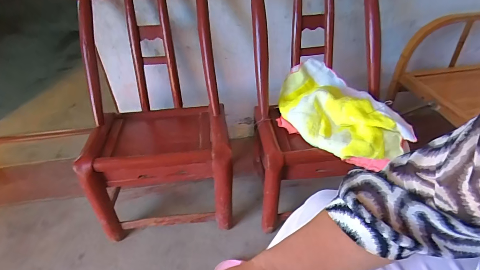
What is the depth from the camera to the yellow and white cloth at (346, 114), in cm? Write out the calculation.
Edge pixels: (289, 72), (408, 151)
Actual span across the line of sight ≈ 38.3 cm
Span in pixels = sqrt((408 - 289)^2 + (151 - 72)^2) = 143 px
Focal length ≈ 290 px
Depth = focal length * actual span / span in pixels = 290 * 38.3 / 143 = 77.7 cm
